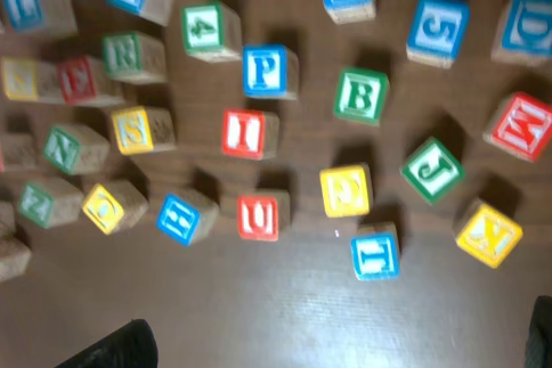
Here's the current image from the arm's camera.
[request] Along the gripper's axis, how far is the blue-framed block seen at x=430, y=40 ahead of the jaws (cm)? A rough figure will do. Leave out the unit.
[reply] 17
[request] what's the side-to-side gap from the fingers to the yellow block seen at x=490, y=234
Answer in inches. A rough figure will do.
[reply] right 4
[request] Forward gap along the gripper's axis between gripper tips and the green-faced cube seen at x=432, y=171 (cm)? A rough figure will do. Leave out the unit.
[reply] 15
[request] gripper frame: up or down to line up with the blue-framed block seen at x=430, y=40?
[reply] up
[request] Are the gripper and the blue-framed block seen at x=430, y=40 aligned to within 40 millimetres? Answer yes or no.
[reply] No
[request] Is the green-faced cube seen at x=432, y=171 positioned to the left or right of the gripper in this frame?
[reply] right
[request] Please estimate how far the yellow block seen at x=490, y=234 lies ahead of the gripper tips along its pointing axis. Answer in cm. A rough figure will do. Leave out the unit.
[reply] 13
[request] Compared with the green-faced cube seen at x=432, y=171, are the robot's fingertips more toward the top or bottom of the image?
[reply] Bottom
